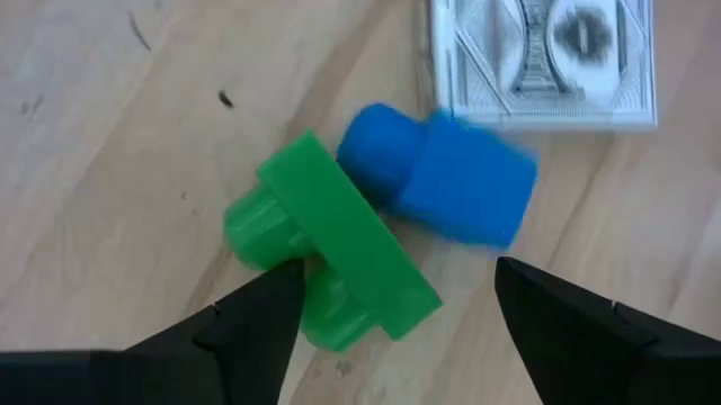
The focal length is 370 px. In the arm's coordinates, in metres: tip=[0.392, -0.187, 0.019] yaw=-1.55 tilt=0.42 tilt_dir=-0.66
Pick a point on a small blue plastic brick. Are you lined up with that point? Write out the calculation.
Small blue plastic brick: at (434, 169)
Where the gripper would land: (397, 269)
Error right in the image ~ 0.008 m
Error up in the image ~ 0.030 m
Image right, in the arm's axes = (cos(yaw), sin(yaw)) = (cos(-1.55), sin(-1.55)) = (0.021, -1.000)
Image up, in the arm's axes = (-sin(yaw), cos(yaw)) = (1.000, 0.021)
Move = error right * image right + error up * image up = 0.008 * (0.021, -1.000) + 0.030 * (1.000, 0.021) = (0.030, -0.007) m
Goal = tip + move = (0.392, -0.187) + (0.030, -0.007) = (0.422, -0.194) m
Distance to move = sqrt(0.030**2 + (-0.007)**2) = 0.031 m
Lined up (within 0.02 m)? 0.031 >= 0.02, so no
